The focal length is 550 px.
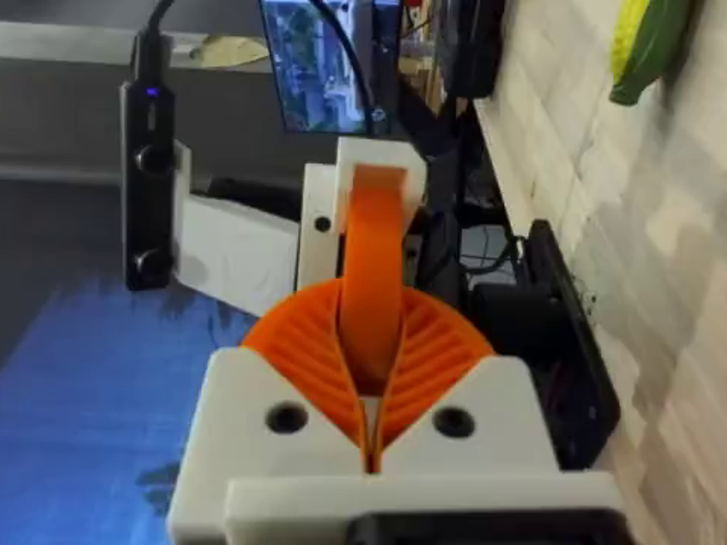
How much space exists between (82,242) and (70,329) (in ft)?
1.690

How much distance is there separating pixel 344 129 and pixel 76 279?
1.665 meters

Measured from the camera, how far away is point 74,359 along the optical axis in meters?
2.333

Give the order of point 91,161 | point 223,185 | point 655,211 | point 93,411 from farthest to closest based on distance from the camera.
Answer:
point 91,161, point 93,411, point 223,185, point 655,211

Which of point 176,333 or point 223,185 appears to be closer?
point 223,185

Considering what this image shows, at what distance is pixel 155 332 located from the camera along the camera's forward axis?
2.432 m

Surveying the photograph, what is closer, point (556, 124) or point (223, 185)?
point (223, 185)

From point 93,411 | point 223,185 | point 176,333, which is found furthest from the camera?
point 176,333

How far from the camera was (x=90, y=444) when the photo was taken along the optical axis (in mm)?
2108

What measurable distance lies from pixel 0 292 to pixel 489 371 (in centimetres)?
294.5

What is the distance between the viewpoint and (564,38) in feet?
1.530

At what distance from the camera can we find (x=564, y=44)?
46.6cm

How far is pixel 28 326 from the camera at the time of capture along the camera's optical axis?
7.986ft

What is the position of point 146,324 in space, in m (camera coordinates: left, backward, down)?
(0.968, -2.451, 0.233)

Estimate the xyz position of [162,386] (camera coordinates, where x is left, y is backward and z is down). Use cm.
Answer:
(82.7, -227.3, 47.1)

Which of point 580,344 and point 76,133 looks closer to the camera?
point 580,344

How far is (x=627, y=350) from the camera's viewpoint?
0.337 metres

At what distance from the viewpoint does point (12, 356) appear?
2342 mm

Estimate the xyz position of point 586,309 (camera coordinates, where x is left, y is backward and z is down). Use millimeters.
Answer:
(-157, -394, 26)

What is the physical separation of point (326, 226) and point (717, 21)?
0.216 meters

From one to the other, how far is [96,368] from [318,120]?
4.840 ft

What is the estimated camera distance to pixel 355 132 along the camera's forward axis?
1672 millimetres

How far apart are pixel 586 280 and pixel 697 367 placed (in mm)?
132
